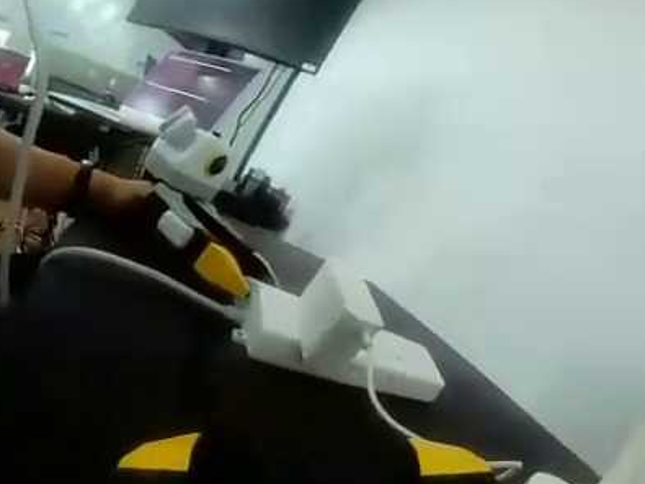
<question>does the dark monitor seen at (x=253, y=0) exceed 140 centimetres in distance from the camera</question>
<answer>no</answer>
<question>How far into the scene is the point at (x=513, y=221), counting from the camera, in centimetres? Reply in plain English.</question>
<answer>The distance between the lens and the point at (x=513, y=221) is 68.3 centimetres.</answer>
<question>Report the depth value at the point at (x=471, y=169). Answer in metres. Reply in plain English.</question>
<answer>Along the camera's viewing axis, the point at (x=471, y=169) is 0.839 metres out.</answer>
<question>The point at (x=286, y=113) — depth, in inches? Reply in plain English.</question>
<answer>Along the camera's viewing axis, the point at (x=286, y=113) is 92.6 inches out.</answer>
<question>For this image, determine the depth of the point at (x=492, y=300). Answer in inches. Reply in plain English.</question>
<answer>The point at (x=492, y=300) lies at roughly 25.8 inches from the camera.</answer>
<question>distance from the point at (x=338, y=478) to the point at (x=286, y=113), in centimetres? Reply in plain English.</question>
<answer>Measured point to point, the point at (x=338, y=478) and the point at (x=286, y=113) are 245.1 centimetres apart.</answer>
